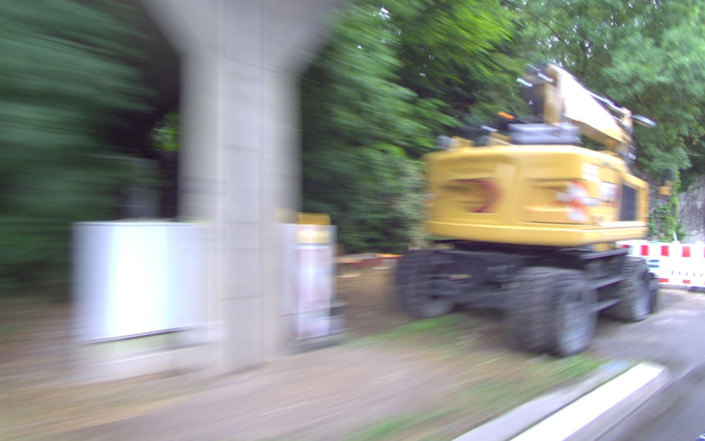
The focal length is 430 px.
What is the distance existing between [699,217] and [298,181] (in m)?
24.8

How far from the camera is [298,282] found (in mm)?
5471

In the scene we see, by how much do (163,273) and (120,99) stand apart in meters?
1.66

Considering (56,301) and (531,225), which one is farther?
(56,301)

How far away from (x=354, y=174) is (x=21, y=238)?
5.74m

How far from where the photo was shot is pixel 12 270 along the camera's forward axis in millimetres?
5865

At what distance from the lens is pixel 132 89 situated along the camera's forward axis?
4.03m

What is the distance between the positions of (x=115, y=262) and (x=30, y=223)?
1.65m

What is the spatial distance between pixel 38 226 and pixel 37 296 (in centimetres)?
121

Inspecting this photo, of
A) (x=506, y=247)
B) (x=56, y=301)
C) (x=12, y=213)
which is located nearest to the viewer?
(x=12, y=213)

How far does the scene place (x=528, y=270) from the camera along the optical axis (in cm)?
537

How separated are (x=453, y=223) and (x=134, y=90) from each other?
413 cm

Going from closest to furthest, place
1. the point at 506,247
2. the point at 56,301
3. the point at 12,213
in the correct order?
the point at 12,213
the point at 56,301
the point at 506,247

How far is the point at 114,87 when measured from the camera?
398 centimetres

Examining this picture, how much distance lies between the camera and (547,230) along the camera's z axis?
5309 mm

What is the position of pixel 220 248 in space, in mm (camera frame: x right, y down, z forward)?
(-1281, 267, 4281)

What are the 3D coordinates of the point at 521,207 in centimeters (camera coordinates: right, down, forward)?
(214, -15, 542)

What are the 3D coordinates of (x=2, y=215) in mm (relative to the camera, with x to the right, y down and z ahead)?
(-4195, -55, 5354)

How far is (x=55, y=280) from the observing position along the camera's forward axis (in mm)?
5819

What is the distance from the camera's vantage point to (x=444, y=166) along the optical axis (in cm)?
628

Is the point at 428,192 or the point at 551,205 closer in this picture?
the point at 551,205

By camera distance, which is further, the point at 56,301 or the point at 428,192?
the point at 428,192

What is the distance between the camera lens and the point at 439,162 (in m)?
6.34
